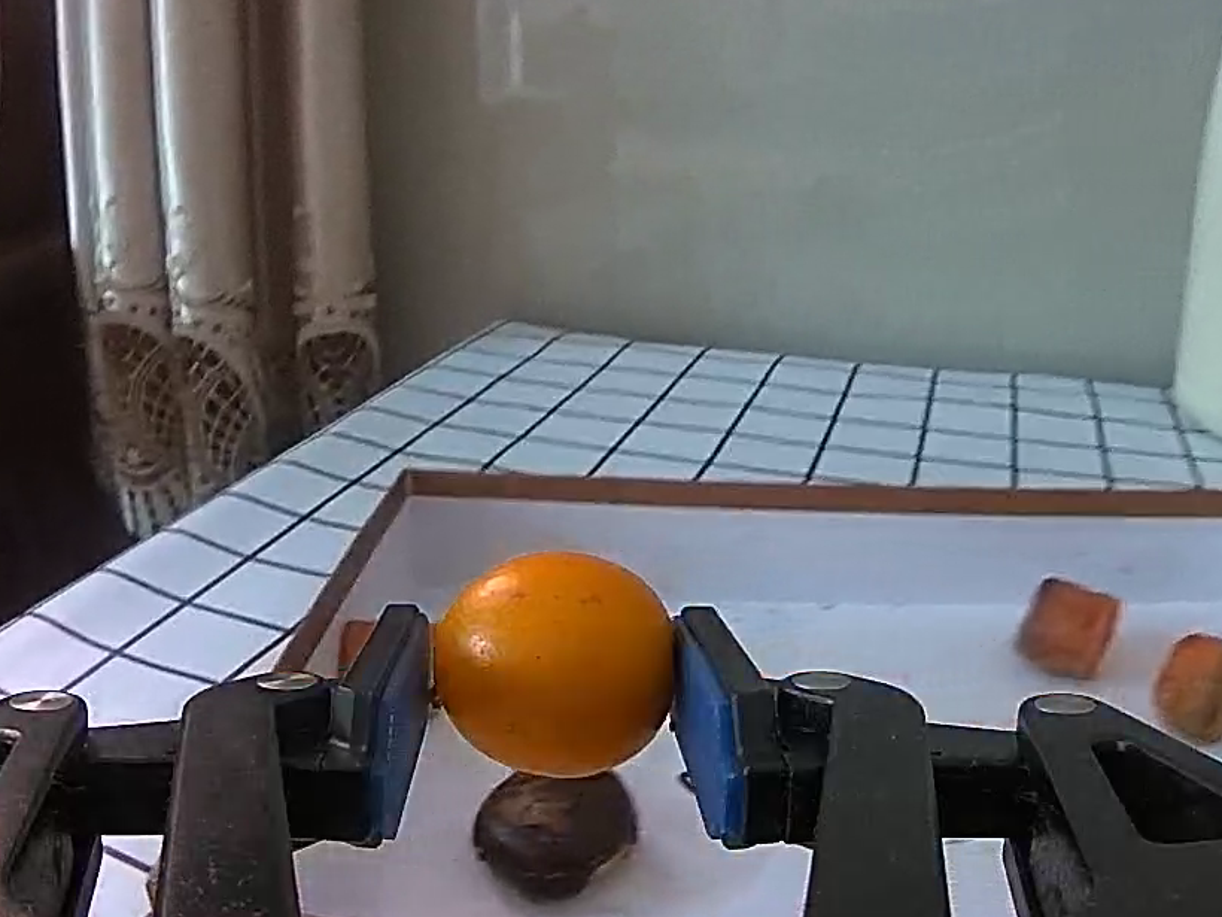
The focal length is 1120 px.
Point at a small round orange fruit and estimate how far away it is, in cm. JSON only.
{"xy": [556, 656], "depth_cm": 13.5}
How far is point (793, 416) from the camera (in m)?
0.57
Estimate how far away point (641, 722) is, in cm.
13.6
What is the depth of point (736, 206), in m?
0.69
